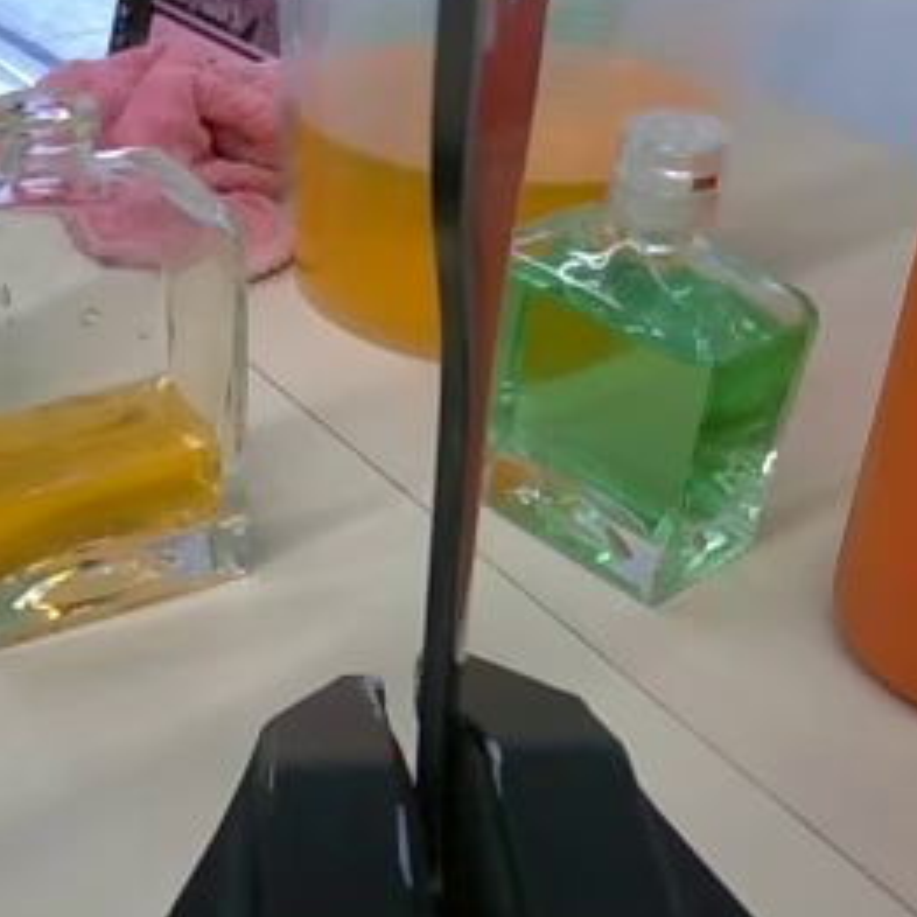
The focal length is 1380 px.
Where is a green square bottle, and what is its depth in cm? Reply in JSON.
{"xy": [649, 355], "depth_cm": 37.2}
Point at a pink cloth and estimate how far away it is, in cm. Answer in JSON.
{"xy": [197, 110], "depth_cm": 58.5}
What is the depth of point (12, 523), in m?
0.37
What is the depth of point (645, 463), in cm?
38.8
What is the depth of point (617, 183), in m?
0.38
